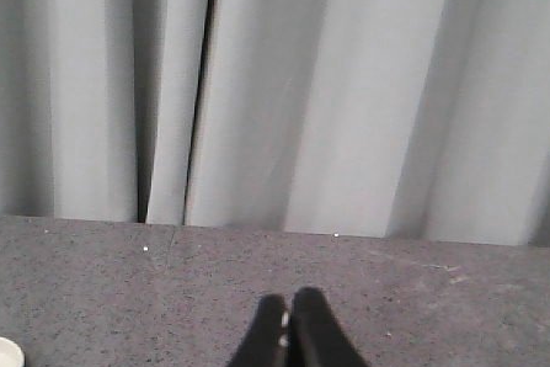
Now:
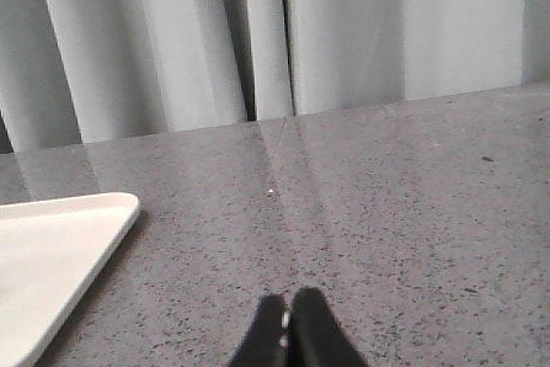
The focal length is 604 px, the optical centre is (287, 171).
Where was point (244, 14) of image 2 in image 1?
[153, 129]
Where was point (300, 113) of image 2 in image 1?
[189, 224]
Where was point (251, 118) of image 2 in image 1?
[141, 220]
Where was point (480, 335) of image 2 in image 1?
out of view
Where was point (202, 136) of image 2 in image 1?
[90, 235]
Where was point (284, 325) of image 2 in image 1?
on the gripper
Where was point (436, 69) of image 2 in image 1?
[316, 205]
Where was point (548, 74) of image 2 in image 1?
[405, 231]
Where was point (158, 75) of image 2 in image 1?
[54, 160]
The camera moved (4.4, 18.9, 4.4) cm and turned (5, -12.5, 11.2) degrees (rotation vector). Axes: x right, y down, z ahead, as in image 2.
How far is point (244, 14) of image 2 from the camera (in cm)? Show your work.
Same point in image 1: (153, 129)
Lens distortion: small
Without the rotation = (153, 129) rotated by (-5, 12.5, -11.2) degrees = (286, 195)
Disparity in y = 195 - 14 = 181 px
Pixels from centre = 195 - 171 = 24 px
Depth = (focal length × move down - pixels from centre × move ahead) / disparity = (604 × 18.9 - 24 × 4.4) / 181 = (11415.6 - 105.6) / 181 = 11310 / 181 = 62.5 cm
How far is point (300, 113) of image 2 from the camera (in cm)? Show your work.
Same point in image 1: (189, 224)
Lens distortion: small
Without the rotation = (189, 224) rotated by (-5, 12.5, -11.2) degrees = (338, 282)
Disparity in y = 282 - 113 = 169 px
Pixels from centre = 282 - 171 = 111 px
Depth = (focal length × move down - pixels from centre × move ahead) / disparity = (604 × 18.9 - 111 × 4.4) / 169 = (11415.6 - 488.4) / 169 = 10927.2 / 169 = 64.7 cm
